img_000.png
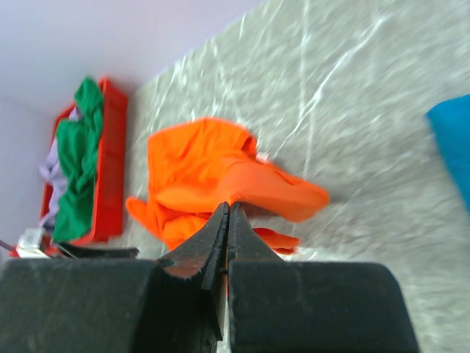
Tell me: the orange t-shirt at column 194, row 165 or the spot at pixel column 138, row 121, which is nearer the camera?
The closer one is the orange t-shirt at column 194, row 165.

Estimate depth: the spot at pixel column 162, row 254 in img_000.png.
Looks like 58.5 centimeters.

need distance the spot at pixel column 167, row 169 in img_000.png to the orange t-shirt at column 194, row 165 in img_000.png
I'd say 7.0 centimeters.

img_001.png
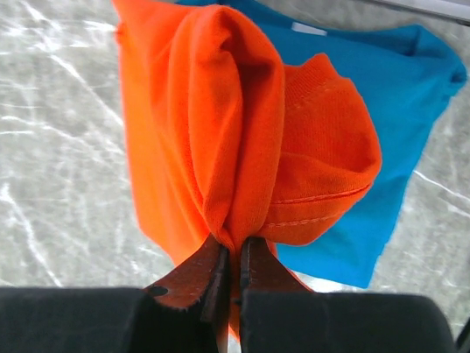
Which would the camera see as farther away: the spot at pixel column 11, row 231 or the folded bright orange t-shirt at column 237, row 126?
Looks like the spot at pixel column 11, row 231.

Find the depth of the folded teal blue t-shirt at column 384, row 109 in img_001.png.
That's 25.8 centimeters.

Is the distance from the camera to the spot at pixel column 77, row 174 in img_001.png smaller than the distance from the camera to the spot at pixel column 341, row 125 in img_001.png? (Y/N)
N

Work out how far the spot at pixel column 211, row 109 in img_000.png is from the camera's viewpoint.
The camera is 60.5 centimeters from the spot at pixel column 211, row 109 in img_000.png.

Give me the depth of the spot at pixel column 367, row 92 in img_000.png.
41.7 centimeters.

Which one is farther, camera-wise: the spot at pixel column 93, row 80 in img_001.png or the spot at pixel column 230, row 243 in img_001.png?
It would be the spot at pixel column 93, row 80 in img_001.png.

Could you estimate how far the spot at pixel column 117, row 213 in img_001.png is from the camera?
Depth: 36.7 centimeters.

